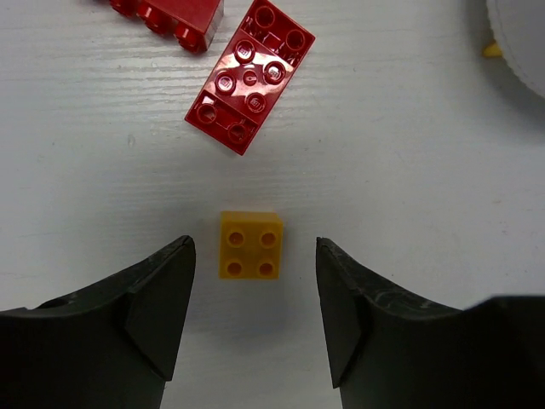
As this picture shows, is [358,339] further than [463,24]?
No

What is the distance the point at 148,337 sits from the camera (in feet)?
0.302

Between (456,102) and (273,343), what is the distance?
178mm

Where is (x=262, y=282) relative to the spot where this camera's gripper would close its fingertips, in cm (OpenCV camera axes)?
(0.3, 2.7, 4.7)

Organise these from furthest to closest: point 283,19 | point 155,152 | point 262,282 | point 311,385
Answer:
point 311,385 > point 262,282 > point 155,152 > point 283,19

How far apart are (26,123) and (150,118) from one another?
5.8 cm

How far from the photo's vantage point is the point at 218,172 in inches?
7.01

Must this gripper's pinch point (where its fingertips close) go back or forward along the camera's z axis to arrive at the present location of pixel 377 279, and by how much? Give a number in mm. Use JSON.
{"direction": "back", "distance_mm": 55}

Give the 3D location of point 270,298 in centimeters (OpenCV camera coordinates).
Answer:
(0.3, 5.4, 20.0)

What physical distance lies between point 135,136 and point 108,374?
0.410ft

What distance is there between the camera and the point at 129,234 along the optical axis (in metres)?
0.179

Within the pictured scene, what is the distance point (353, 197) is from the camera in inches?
7.55

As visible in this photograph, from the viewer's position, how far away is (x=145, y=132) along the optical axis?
168 millimetres

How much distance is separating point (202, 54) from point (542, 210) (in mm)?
227

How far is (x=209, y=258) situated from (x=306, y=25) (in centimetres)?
13.3

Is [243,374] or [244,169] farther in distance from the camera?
[243,374]

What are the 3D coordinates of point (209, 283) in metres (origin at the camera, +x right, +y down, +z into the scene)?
(-0.033, 0.043, 0.192)

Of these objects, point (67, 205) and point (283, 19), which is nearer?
point (283, 19)

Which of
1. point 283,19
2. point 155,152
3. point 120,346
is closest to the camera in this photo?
point 120,346

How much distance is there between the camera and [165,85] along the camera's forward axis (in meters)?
0.164

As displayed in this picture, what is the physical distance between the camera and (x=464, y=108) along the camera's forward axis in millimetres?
188

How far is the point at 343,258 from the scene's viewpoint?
0.375ft

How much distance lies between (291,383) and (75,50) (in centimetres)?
22.5

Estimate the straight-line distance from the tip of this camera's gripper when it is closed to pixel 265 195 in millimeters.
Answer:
42

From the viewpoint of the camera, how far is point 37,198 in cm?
16.9

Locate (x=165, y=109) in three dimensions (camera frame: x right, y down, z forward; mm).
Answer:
(-50, -49, 167)

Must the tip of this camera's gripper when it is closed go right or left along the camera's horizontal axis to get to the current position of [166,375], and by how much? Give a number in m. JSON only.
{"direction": "left", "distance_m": 0.027}
